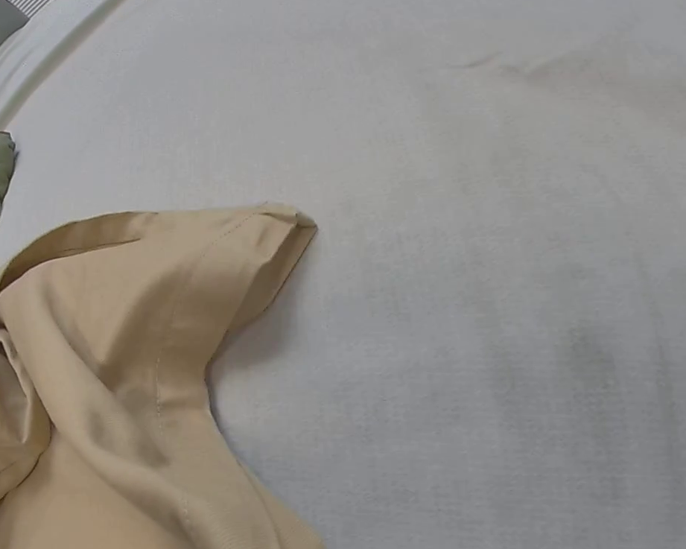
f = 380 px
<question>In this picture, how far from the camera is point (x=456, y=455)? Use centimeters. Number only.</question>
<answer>10.3</answer>
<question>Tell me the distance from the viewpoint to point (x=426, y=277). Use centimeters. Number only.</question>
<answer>13.1</answer>
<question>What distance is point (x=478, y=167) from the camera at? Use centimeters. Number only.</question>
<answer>14.5</answer>
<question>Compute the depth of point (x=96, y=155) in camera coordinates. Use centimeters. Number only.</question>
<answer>24.1</answer>
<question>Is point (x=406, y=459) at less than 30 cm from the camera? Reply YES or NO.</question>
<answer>YES</answer>
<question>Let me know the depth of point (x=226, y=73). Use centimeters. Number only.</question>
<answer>22.6</answer>
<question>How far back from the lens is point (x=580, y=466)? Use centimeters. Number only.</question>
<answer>9.2</answer>
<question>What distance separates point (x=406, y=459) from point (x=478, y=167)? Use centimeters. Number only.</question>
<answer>10.5</answer>
